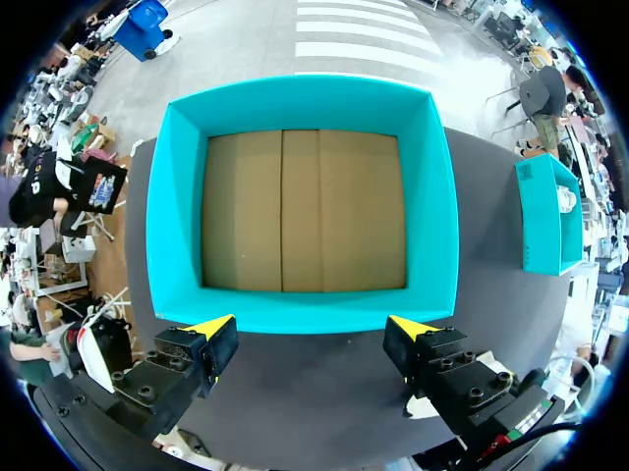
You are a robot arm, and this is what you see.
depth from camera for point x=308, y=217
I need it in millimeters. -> 332 millimeters.
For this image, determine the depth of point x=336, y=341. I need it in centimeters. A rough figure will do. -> 34 centimeters.
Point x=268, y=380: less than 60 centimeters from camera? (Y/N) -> Y.
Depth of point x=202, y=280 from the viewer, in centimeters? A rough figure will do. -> 33 centimeters.
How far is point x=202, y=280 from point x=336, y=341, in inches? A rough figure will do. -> 10 inches.
